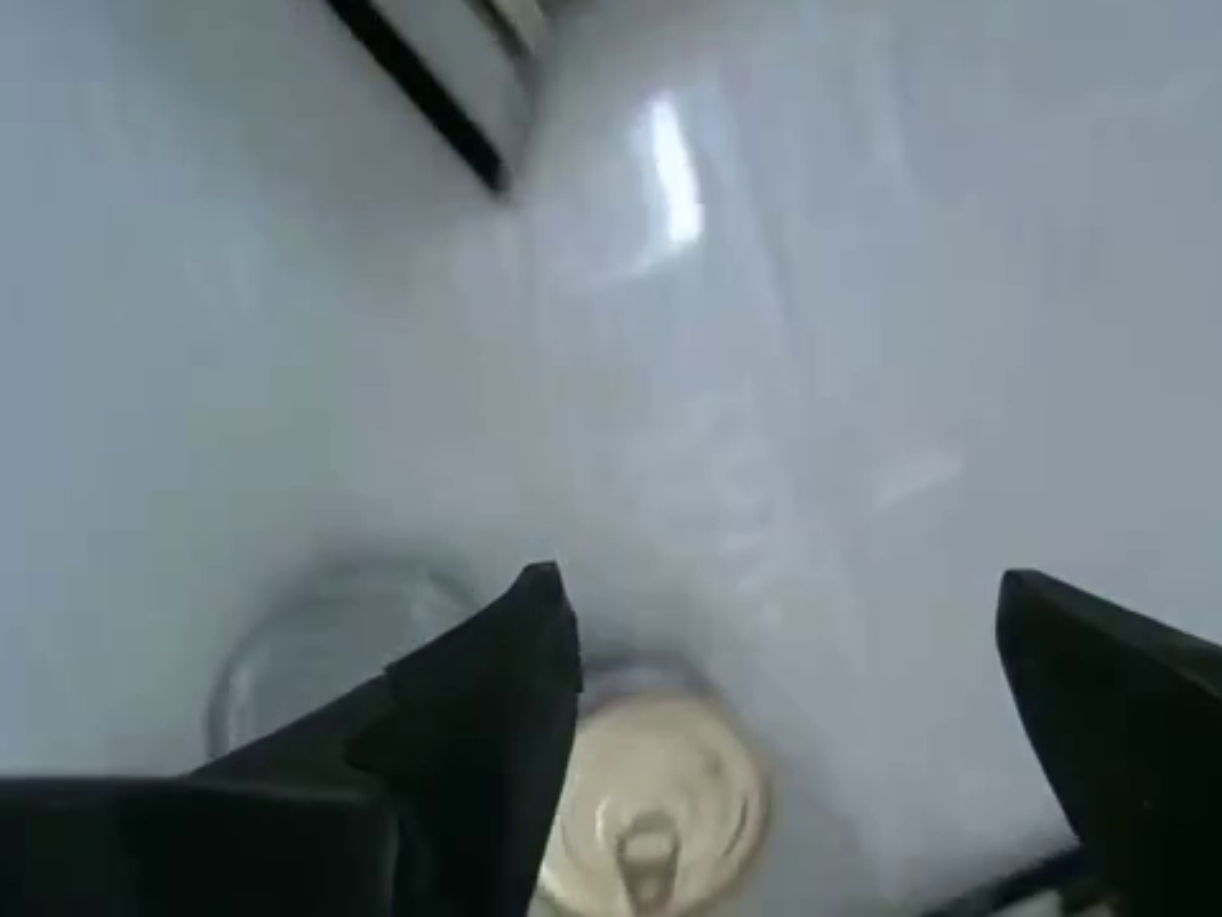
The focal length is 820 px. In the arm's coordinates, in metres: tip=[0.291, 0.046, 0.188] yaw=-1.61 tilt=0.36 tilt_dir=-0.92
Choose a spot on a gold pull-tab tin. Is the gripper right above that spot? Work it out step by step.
Gold pull-tab tin: pixel (645, 796)
Going straight down, the gripper lands at: (612, 441)
Gap right in the picture ≈ 0.001 m
Gap up in the picture ≈ -0.105 m
Picture right, in the arm's axes = (cos(yaw), sin(yaw)) = (cos(-1.61), sin(-1.61)) = (-0.039, -0.999)
Picture up, in the arm's axes = (-sin(yaw), cos(yaw)) = (0.999, -0.039)
Move = gap right × picture right + gap up × picture up = 0.001 × (-0.039, -0.999) + (-0.105) × (0.999, -0.039) = (-0.105, 0.003) m
Goal = tip + move = (0.291, 0.046) + (-0.105, 0.003) = (0.186, 0.049) m
Distance to move = √((-0.105)² + 0.003²) = 0.105 m
Lined up (within 0.02 m)? 0.105 ≥ 0.02, so no
